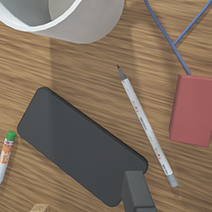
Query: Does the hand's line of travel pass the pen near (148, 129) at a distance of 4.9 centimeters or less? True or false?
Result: false
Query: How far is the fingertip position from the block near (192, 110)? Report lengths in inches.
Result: 5.7 inches
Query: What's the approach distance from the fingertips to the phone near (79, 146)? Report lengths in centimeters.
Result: 13.3 centimeters
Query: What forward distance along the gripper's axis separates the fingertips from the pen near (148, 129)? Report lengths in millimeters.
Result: 117 millimeters
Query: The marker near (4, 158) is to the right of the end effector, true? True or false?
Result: false
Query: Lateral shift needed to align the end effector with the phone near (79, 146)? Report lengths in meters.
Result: right by 0.019 meters
